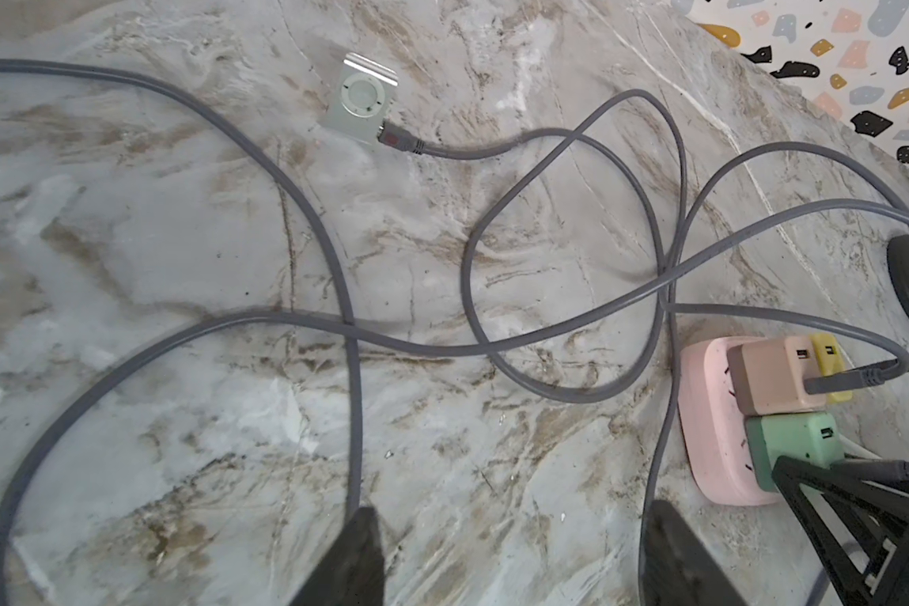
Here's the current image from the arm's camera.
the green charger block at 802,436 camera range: 12.0 inches
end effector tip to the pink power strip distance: 10.7 inches
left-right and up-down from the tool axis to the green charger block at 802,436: right: 6.5 inches; down: 5.8 inches
